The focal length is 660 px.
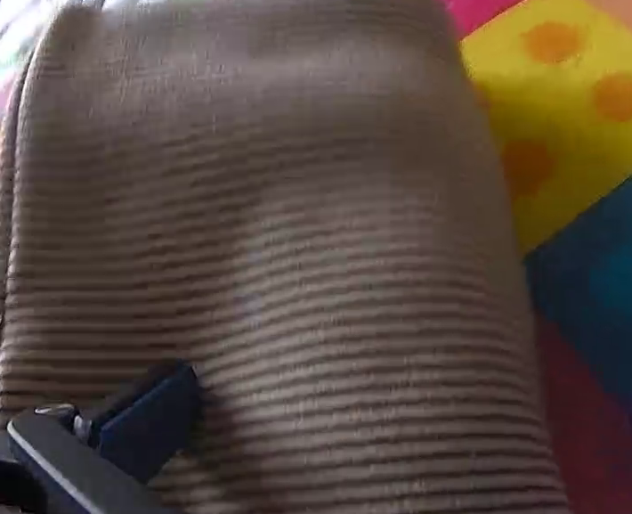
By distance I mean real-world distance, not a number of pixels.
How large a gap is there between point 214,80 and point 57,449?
0.101 metres

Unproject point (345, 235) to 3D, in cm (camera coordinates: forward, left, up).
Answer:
(13.3, -0.6, 0.4)

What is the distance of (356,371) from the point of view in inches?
4.70

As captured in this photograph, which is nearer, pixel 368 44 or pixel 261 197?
pixel 261 197

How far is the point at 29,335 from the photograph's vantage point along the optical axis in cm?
13.3

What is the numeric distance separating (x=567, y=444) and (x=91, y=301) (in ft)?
0.405

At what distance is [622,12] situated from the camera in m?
0.225

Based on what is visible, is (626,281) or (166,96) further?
(626,281)

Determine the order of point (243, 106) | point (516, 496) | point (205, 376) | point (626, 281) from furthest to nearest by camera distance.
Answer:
point (626, 281)
point (243, 106)
point (205, 376)
point (516, 496)

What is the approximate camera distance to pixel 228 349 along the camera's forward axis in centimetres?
12.9

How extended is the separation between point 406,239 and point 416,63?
0.050 meters

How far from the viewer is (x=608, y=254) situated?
7.26 inches

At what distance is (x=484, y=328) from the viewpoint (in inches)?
4.82

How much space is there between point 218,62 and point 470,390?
0.098 meters

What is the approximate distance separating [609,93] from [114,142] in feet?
0.541

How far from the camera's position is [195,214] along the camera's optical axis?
0.142 meters

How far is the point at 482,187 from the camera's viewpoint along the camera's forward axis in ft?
0.460

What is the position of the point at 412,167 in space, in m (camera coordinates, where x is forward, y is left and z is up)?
(0.140, -0.021, 0.019)

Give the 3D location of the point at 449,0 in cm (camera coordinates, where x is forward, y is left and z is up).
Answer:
(27.0, -5.6, 11.2)

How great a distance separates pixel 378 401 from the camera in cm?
11.6

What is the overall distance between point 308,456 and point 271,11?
0.114 meters

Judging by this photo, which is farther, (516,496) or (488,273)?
(488,273)

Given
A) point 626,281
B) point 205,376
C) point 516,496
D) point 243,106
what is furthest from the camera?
point 626,281
